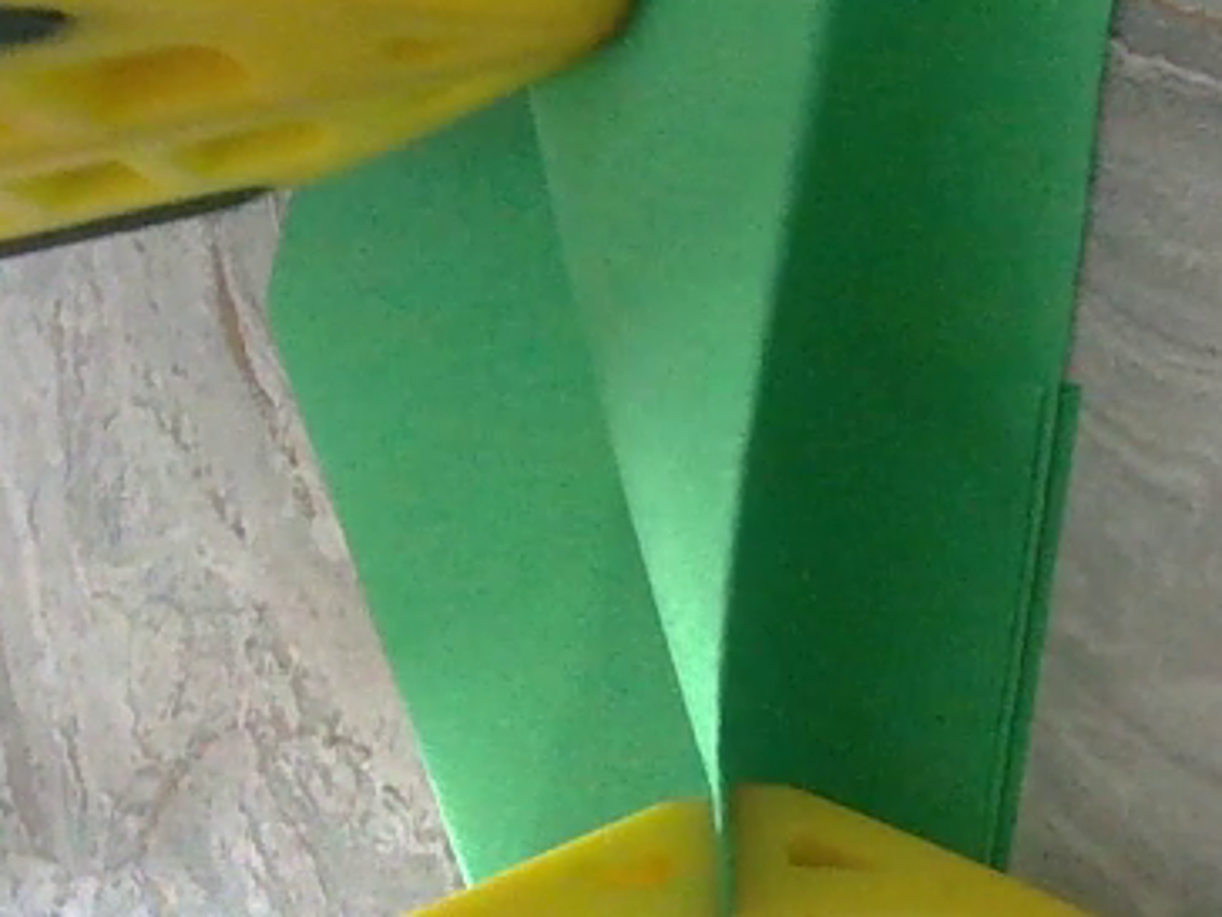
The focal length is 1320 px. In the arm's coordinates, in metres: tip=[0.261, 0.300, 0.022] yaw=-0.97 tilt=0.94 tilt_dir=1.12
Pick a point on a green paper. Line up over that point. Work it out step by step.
Green paper: at (780, 240)
Spot straight below the gripper: (776, 861)
Gap right in the image ~ 0.011 m
Gap up in the image ~ 0.044 m
Image right, in the arm's axes = (cos(yaw), sin(yaw)) = (cos(-0.97), sin(-0.97)) = (0.565, -0.825)
Image up, in the arm's axes = (-sin(yaw), cos(yaw)) = (0.825, 0.565)
Move = gap right * image right + gap up * image up = 0.011 * (0.565, -0.825) + 0.044 * (0.825, 0.565) = (0.043, 0.016) m
Goal = tip + move = (0.261, 0.300) + (0.043, 0.016) = (0.304, 0.316) m
Distance to move = sqrt(0.043**2 + 0.016**2) = 0.046 m
Lined up to begin with (within 0.02 m)? 0.046 >= 0.02, so no
